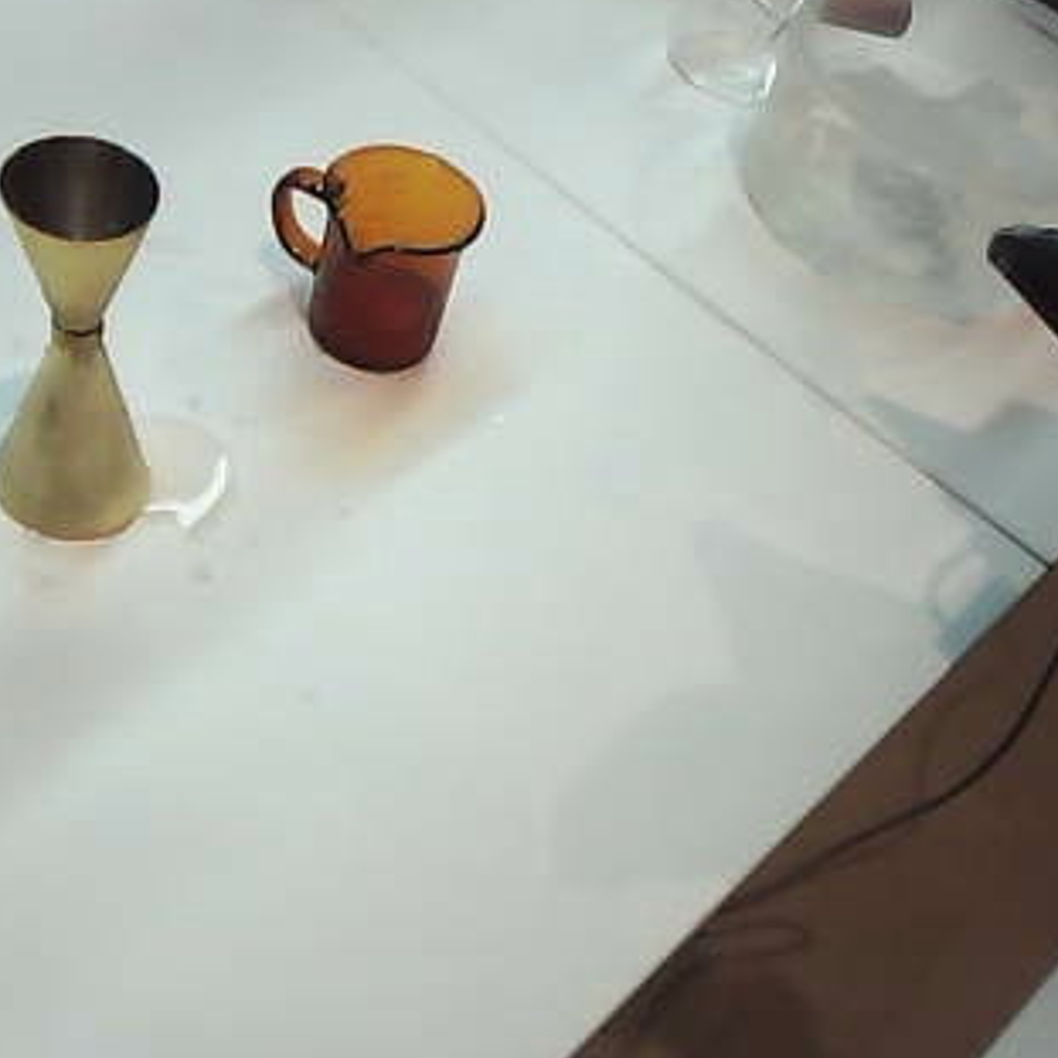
(1) How much is the width of the cup at (403, 219)?
Solution: 61 mm.
(2) Estimate how far from the lens the cup at (403, 219) is.
Solution: 547 mm.
